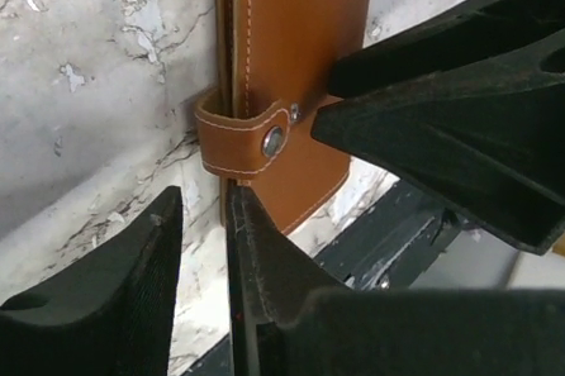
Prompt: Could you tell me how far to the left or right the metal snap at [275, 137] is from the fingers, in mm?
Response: right 22

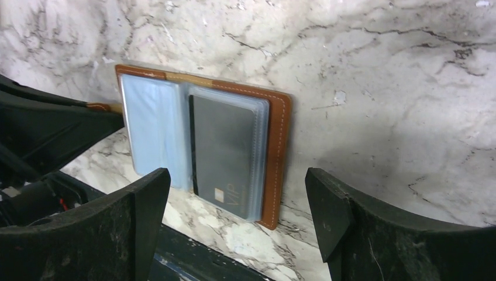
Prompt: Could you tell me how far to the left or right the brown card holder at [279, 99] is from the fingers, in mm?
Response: right 25

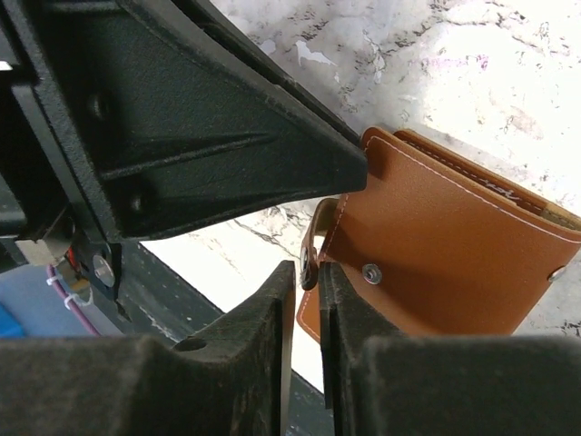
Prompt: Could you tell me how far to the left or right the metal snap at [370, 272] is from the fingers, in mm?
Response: right 24

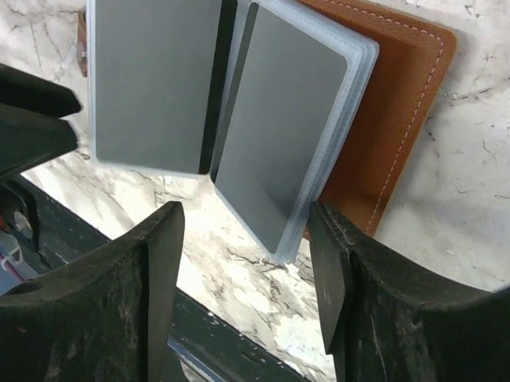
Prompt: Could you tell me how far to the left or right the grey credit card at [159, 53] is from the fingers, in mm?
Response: left 36

